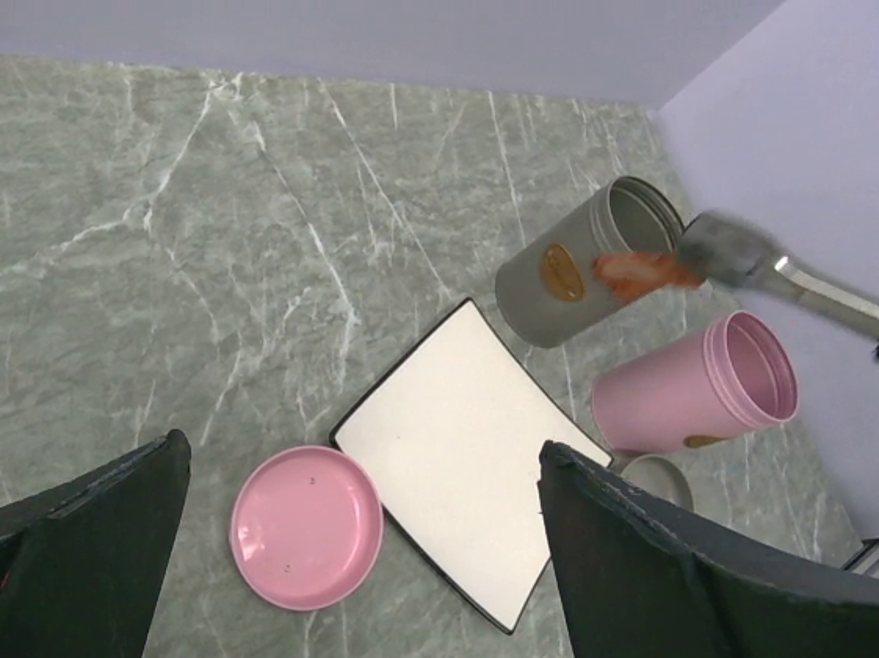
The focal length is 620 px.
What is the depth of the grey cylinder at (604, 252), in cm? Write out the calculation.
True span ≈ 18.4 cm
Edge pixels: (511, 325), (670, 202)
Span in pixels = sqrt((670 - 511)^2 + (325 - 202)^2) = 201 px
Distance = focal length * true span / span in pixels = 620 * 18.4 / 201 = 56.8 cm
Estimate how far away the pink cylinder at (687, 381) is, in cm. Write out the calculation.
True span ≈ 9.9 cm
Edge pixels: (671, 343), (713, 441)
Span in pixels = sqrt((713 - 671)^2 + (441 - 343)^2) = 107 px
Distance = focal length * true span / span in pixels = 620 * 9.9 / 107 = 57.4 cm
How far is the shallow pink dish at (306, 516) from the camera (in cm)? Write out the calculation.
True span ≈ 11.3 cm
Edge pixels: (307, 447), (307, 610)
Span in pixels = 610 - 447 = 163 px
Distance = focal length * true span / span in pixels = 620 * 11.3 / 163 = 43.0 cm
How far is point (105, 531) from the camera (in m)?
0.107
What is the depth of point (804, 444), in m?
0.827
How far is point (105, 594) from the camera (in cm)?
10.7
